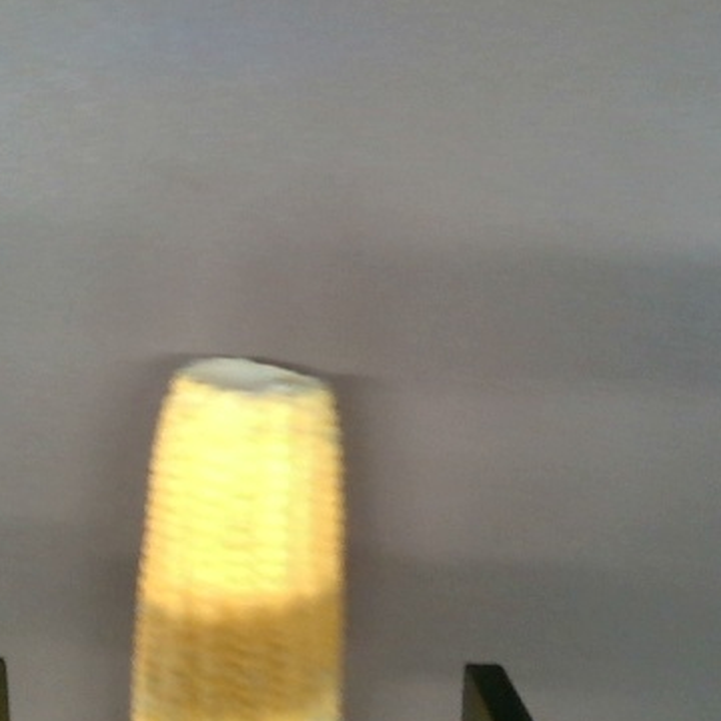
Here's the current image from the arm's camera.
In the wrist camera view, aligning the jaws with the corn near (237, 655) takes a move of 0.1 cm left and 0.7 cm up.
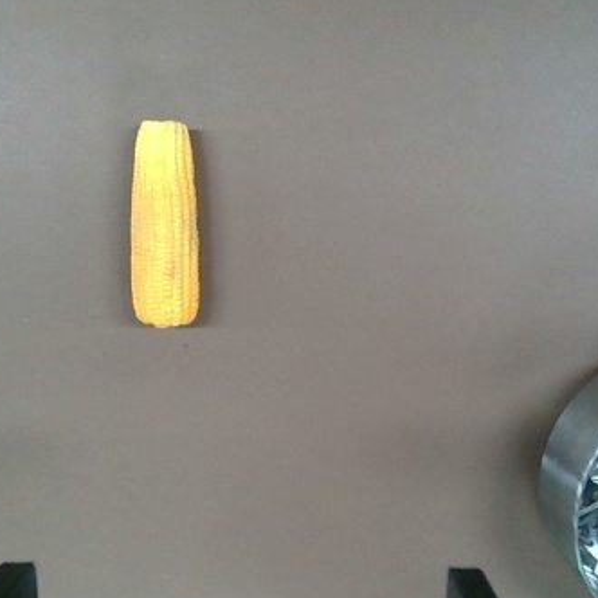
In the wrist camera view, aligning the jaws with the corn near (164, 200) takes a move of 8.0 cm left and 11.3 cm up.
